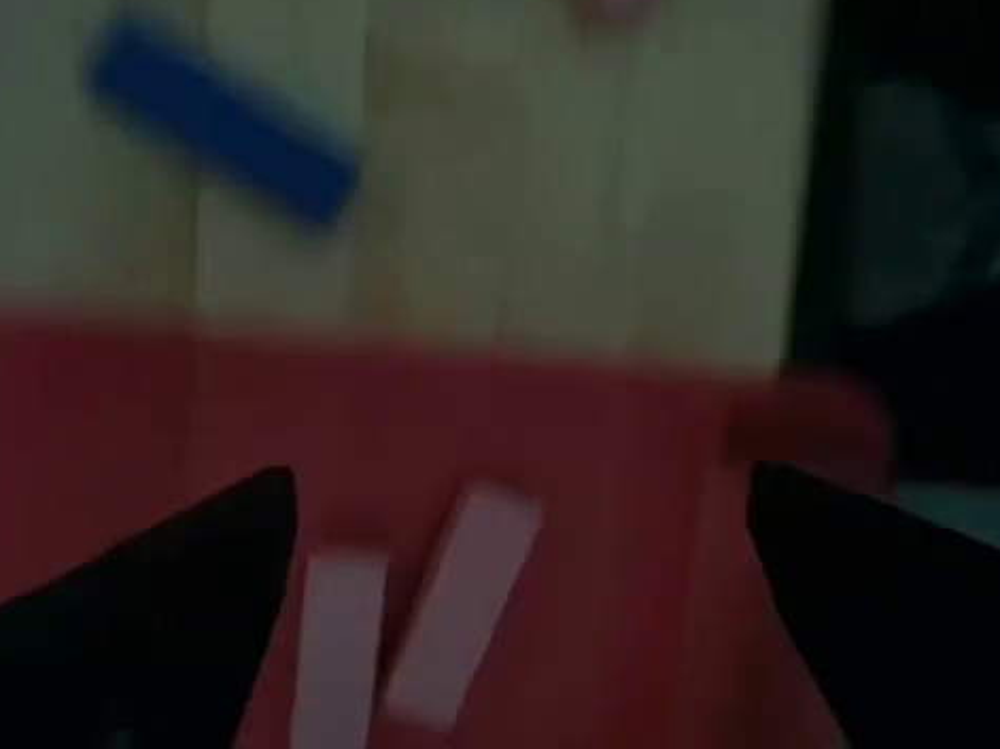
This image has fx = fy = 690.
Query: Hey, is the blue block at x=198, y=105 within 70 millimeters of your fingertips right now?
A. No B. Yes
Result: A.
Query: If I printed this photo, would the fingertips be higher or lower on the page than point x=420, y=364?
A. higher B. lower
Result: B.
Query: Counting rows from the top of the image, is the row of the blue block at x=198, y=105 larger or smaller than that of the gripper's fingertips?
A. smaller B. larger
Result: A.
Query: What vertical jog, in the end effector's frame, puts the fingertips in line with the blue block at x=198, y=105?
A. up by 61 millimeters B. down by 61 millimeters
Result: A.
